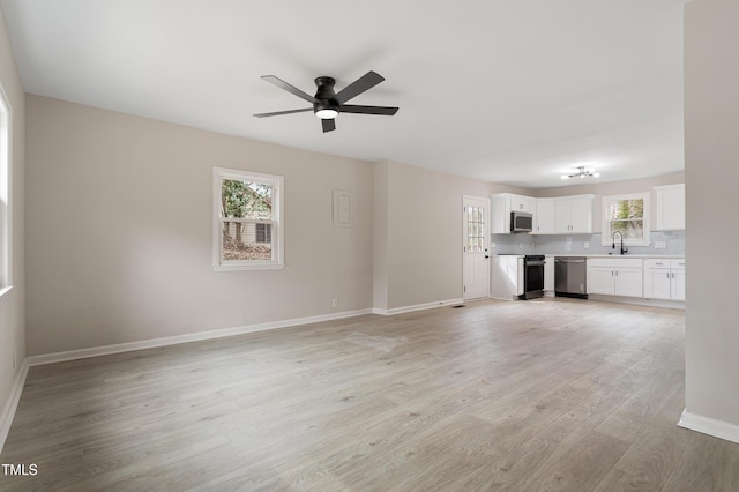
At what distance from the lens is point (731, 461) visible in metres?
1.94

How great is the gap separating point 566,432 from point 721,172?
5.81ft

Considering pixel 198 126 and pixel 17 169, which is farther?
pixel 198 126

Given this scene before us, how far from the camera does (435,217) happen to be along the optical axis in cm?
702

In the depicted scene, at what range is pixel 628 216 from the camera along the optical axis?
313 inches

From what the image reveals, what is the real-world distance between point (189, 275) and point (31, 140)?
1952 mm

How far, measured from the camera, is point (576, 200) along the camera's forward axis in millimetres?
8477

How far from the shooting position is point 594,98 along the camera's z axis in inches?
143

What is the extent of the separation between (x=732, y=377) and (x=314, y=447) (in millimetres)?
2393

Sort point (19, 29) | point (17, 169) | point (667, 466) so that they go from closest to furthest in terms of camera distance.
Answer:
point (667, 466), point (19, 29), point (17, 169)

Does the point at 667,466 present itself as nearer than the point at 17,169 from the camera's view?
Yes

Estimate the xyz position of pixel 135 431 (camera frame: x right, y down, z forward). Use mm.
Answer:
(-1429, 1133, 2275)

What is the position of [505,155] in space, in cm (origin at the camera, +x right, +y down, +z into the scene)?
(213, -142, 584)

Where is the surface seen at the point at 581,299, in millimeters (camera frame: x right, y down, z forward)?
(4544, 1151, 7984)

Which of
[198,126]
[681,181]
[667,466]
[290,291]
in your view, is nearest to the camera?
[667,466]

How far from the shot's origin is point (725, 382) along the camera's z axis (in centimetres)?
213

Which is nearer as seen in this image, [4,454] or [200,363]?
[4,454]

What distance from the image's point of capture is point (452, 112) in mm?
4012

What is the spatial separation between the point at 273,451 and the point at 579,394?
2284mm

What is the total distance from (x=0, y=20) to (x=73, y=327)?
107 inches

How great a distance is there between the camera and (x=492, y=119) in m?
4.23

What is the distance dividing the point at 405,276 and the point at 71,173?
185 inches

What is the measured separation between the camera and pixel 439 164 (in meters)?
6.54
